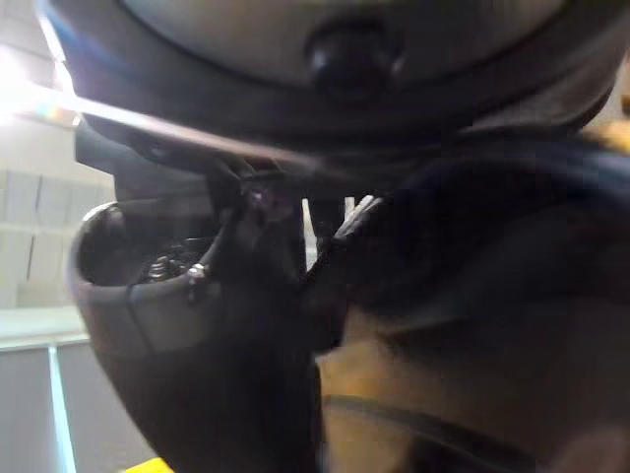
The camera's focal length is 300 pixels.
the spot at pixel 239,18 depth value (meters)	0.043
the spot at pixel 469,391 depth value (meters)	0.063
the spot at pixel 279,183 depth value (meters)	0.069
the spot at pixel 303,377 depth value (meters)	0.071
